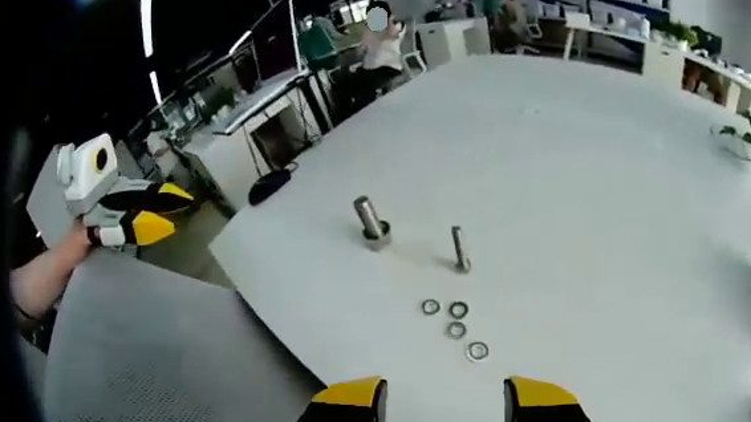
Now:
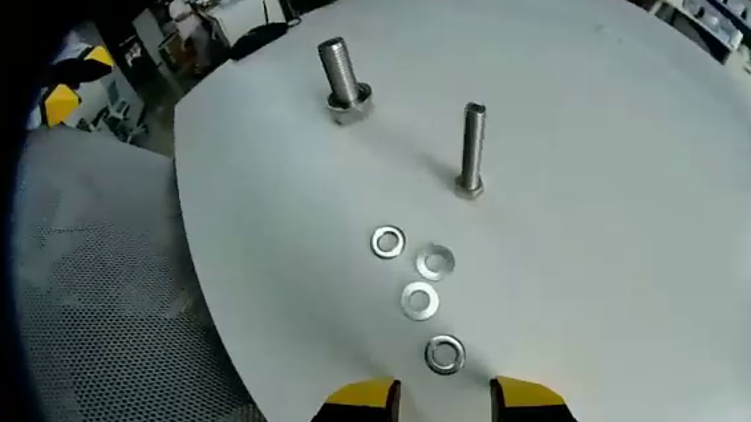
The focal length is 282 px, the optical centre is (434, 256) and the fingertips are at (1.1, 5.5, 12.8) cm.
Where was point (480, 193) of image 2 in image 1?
[470, 268]
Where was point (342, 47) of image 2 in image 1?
[368, 202]
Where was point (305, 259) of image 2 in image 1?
[385, 333]
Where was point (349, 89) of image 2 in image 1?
[377, 227]
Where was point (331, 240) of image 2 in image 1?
[397, 319]
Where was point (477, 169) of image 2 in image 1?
[465, 256]
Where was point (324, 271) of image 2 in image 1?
[399, 336]
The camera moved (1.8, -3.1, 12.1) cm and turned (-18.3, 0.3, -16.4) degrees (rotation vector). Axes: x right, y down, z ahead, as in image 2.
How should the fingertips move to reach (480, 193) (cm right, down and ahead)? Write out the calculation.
In image 1: (470, 268)
Lens distortion: small
With the camera's turn undone = (470, 268) rotated by (18.3, -0.3, 16.4) degrees = (478, 187)
Shift in y = 187 - 193 = -6 px, too small to triangulate
Depth by eye ≈ 16.0 cm
Right of the camera ≈ 2.7 cm
Down from the camera ≈ -3.7 cm
Offset = (right, down, depth) - fingertips = (2.7, -3.7, 16.0) - (1.1, 5.5, 12.8) = (1.6, -9.2, 3.2) cm
Would the fingertips close on that exact spot? no
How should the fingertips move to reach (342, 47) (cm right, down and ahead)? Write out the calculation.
In image 1: (368, 202)
Lens distortion: too large to triangulate
Depth by eye ≈ 13.7 cm
Right of the camera ≈ -5.9 cm
Down from the camera ≈ -13.5 cm
Offset = (right, down, depth) - fingertips = (-5.9, -13.5, 13.7) - (1.1, 5.5, 12.8) = (-7.0, -19.0, 0.9) cm
Would the fingertips close on that exact spot? no
